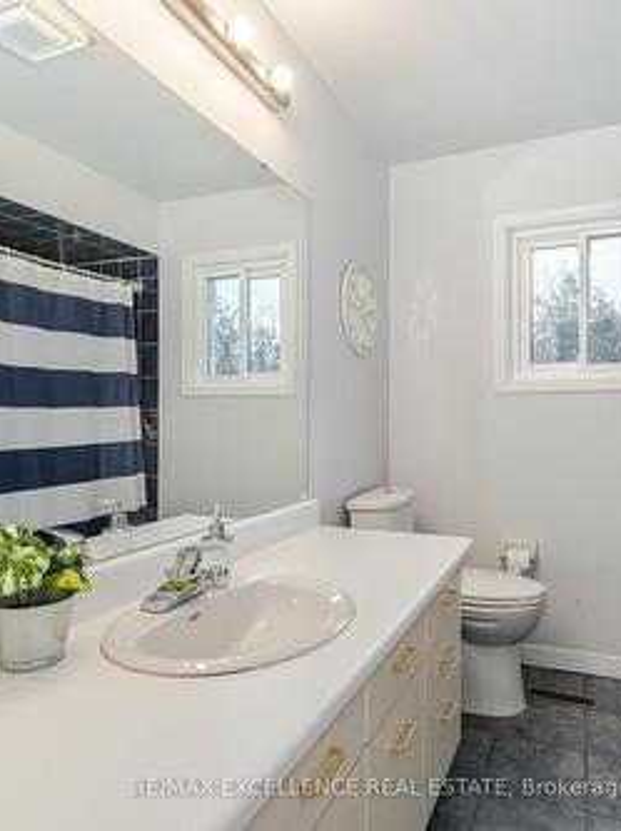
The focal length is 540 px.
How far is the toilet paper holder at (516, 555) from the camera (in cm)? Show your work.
Edge pixels: (500, 557), (537, 557)
Real size ~ 16.2 cm
Apparent size = 537 - 500 = 37 px
Distance from the camera = focal length * real size / apparent size = 540 * 16.2 / 37 = 236.4 cm
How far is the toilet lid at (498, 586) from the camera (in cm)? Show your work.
Edge pixels: (461, 586), (545, 586)
Real size ~ 31.9 cm
Apparent size = 545 - 461 = 84 px
Distance from the camera = focal length * real size / apparent size = 540 * 31.9 / 84 = 205.1 cm
